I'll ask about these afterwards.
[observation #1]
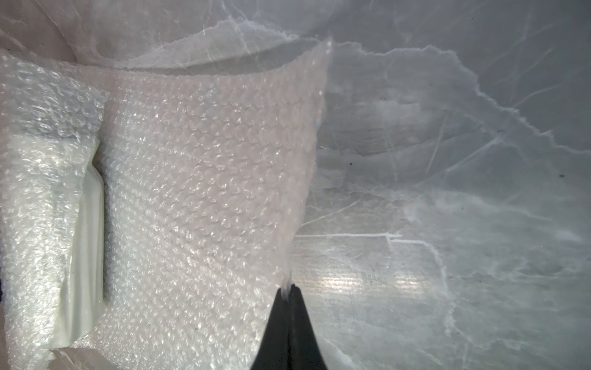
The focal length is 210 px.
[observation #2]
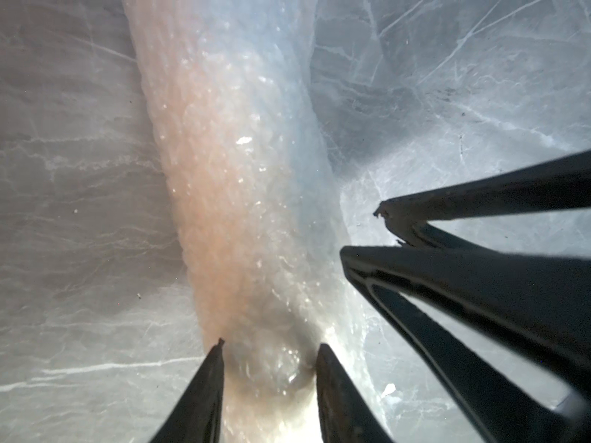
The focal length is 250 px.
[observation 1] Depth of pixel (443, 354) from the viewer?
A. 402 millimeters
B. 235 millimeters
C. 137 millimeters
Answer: C
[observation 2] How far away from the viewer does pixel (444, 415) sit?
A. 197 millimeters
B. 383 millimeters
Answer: A
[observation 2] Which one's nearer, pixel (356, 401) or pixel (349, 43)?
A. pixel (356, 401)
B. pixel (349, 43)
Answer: A
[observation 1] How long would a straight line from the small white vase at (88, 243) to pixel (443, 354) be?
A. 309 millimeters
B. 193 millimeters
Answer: A
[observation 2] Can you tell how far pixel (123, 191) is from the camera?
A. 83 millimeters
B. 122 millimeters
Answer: B
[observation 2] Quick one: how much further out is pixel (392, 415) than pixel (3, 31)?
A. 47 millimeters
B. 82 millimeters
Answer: B
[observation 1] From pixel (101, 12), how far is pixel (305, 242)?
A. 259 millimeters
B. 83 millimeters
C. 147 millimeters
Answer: A
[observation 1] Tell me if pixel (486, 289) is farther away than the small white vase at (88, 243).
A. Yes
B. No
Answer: B
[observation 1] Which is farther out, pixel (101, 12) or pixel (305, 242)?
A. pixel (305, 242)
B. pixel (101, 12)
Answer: B
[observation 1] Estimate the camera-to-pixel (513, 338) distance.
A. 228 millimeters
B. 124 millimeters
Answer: B
